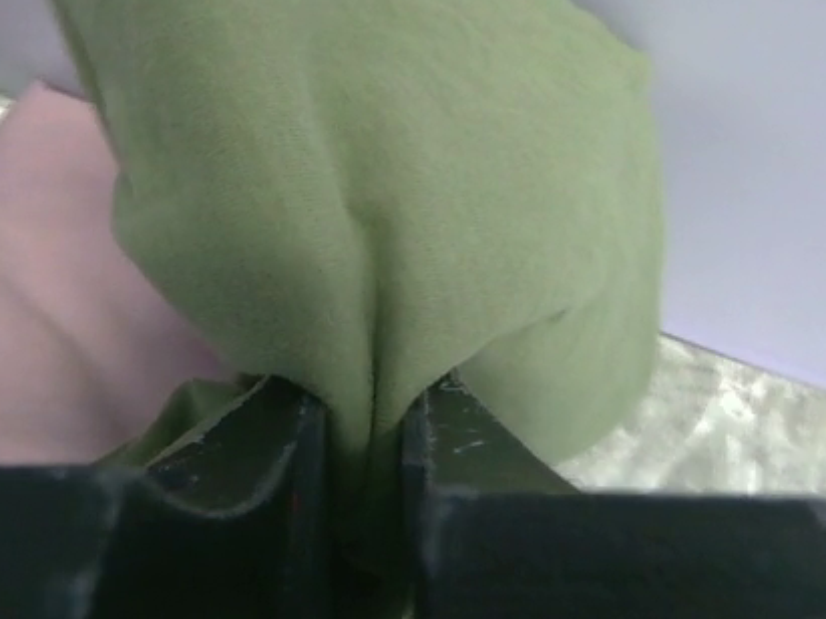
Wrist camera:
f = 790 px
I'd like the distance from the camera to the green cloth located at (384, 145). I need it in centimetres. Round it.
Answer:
13 centimeters.
